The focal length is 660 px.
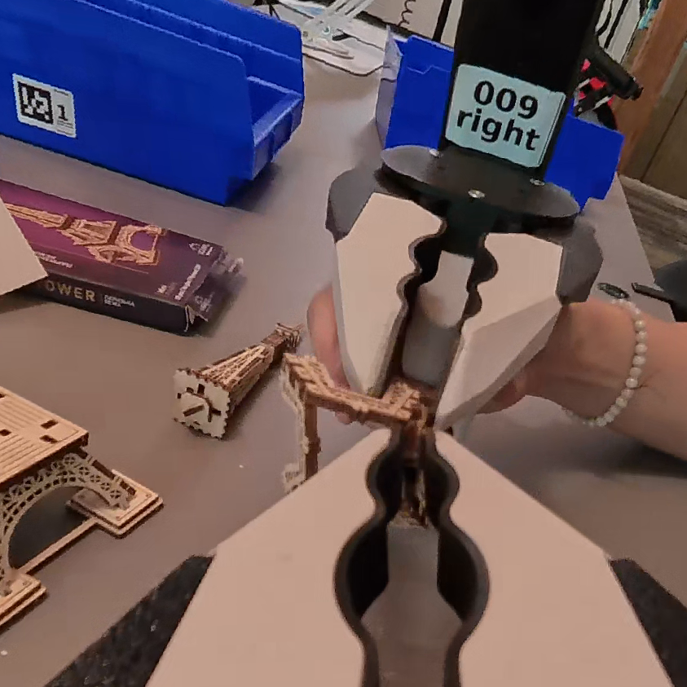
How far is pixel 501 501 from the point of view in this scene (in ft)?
0.343

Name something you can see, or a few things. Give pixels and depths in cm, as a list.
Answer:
- table (607, 485): 35.0 cm

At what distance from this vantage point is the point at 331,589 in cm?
8.5

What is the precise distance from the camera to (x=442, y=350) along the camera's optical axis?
24.5 cm

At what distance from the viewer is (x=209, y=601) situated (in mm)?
85

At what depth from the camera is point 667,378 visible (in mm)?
338

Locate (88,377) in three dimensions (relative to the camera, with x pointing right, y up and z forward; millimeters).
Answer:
(-118, -22, 331)

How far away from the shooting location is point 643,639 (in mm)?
72

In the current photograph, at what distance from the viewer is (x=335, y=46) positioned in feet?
4.369

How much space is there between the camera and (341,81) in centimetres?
113.4

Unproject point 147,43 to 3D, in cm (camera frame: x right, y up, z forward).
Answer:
(-12.1, 18.0, 50.5)
